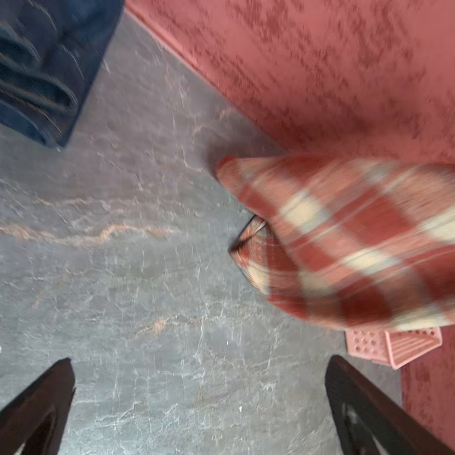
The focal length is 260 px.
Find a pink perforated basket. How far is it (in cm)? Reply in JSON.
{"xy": [388, 348], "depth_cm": 45.3}
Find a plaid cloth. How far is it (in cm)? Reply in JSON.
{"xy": [388, 245], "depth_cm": 27.8}
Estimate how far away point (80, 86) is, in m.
0.217
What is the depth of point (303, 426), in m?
0.403
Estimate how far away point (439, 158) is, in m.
0.485
